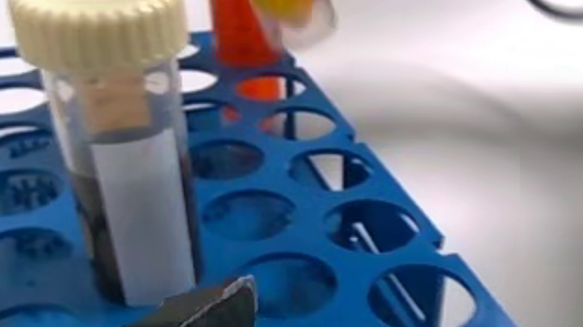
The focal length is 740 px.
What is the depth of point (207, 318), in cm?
8.6
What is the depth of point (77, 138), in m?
0.16
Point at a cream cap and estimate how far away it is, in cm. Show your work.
Location: (97, 21)
Endpoints: (15, 30), (183, 11)
Size in the image = √((183 − 15)² + (30 − 11)²) = 169 px
True size ≈ 3.3 cm
Distance = focal length × true size ÷ size in the image = 740 × 3.3 ÷ 169 = 14.4 cm
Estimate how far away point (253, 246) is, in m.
0.20
